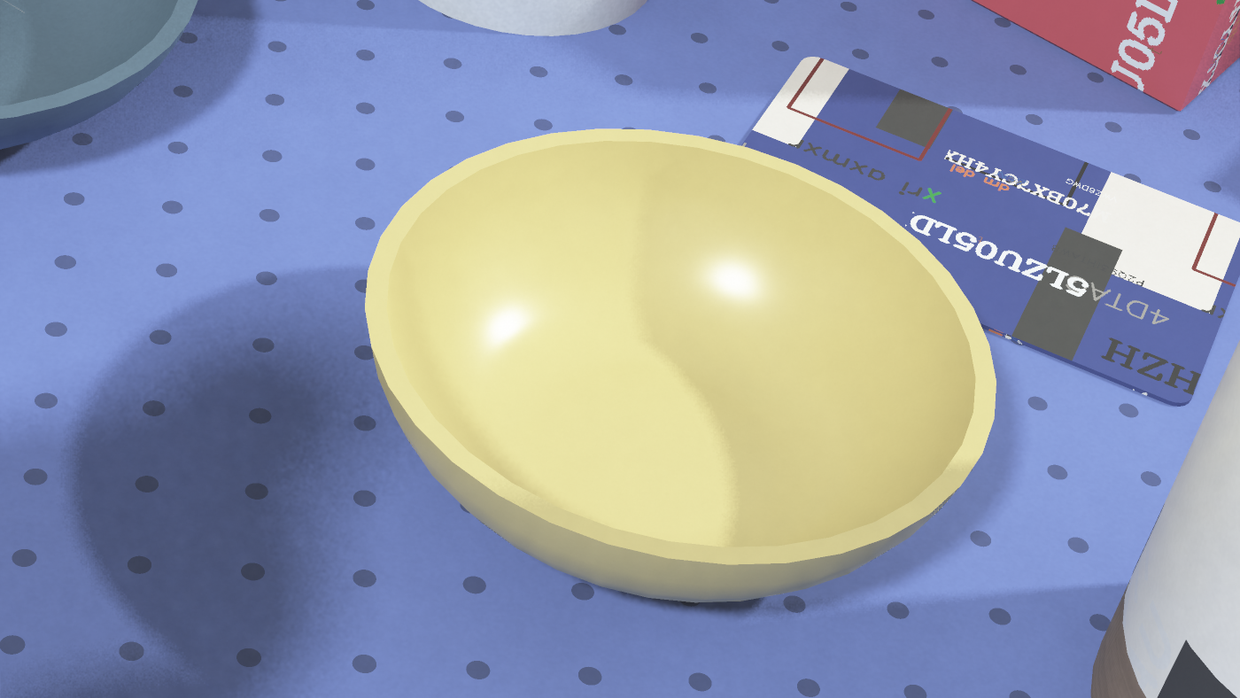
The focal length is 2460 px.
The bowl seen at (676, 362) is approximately 88 mm in width.
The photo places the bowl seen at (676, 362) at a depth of 374 mm.
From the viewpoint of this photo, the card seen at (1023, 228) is 419 mm away.
